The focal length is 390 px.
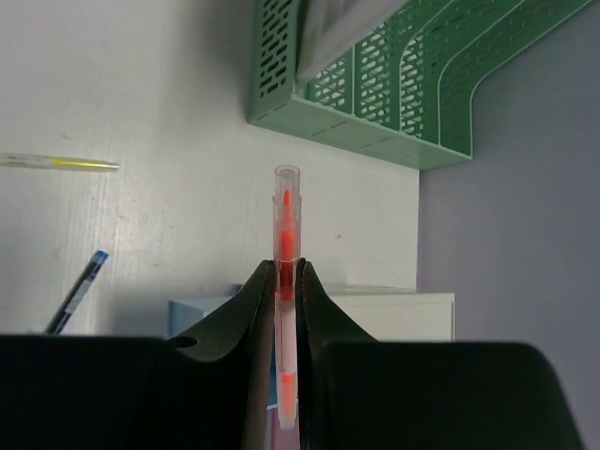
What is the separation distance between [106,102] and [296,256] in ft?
1.030

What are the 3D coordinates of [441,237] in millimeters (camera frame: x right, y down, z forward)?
(219, 19, 603)

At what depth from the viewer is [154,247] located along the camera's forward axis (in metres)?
0.383

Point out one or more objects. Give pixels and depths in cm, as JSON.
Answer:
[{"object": "red pen", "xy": [285, 196], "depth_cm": 12.9}]

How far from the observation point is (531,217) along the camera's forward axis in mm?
497

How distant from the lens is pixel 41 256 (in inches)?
12.93

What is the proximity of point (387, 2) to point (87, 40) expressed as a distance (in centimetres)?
27.6

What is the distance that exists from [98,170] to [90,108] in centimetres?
5.7

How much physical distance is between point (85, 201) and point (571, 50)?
575mm

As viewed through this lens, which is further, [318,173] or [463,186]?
[463,186]

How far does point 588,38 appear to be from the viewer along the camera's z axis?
464 millimetres

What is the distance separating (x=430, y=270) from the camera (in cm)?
61.2

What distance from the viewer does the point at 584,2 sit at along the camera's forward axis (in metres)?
0.459

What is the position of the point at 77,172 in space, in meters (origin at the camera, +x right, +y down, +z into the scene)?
(-0.197, -0.047, 0.349)

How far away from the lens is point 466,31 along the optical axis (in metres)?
0.505

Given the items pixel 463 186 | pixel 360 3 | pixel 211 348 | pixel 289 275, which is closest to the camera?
pixel 211 348

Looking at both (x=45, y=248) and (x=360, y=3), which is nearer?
(x=360, y=3)

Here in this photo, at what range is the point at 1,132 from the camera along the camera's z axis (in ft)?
1.043
